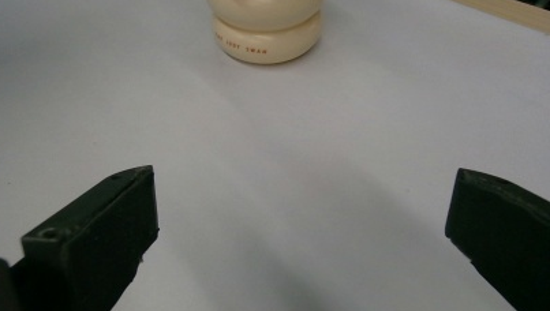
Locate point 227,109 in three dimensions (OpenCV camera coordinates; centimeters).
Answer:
(-3.8, -3.7, 23.7)

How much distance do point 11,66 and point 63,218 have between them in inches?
12.12

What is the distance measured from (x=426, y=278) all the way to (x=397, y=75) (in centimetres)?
16.9

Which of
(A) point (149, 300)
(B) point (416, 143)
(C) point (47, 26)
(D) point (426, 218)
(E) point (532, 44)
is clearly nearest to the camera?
(A) point (149, 300)

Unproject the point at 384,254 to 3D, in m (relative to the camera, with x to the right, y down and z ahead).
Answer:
(0.062, 0.057, 0.170)

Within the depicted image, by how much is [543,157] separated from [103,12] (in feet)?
1.40

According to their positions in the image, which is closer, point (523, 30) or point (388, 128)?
point (388, 128)

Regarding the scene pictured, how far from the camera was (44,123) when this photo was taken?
0.761 feet

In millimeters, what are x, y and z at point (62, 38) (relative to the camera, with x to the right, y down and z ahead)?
(-218, -120, 296)

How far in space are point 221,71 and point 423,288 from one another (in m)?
0.22

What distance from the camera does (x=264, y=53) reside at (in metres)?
0.25

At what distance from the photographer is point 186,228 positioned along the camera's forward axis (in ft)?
0.59

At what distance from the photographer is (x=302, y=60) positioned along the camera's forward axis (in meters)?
0.27

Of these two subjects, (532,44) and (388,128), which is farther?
(532,44)

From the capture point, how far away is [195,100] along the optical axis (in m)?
0.24

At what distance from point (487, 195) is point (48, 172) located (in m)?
0.25

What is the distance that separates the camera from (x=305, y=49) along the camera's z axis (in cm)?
26.0

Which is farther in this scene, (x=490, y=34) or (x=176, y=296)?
(x=490, y=34)

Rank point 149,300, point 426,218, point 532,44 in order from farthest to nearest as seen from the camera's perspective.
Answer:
1. point 532,44
2. point 426,218
3. point 149,300

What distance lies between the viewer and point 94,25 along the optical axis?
12.19 inches

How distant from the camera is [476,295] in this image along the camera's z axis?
15.7 centimetres

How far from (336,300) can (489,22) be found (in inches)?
12.50

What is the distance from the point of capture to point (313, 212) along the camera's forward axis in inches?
7.32
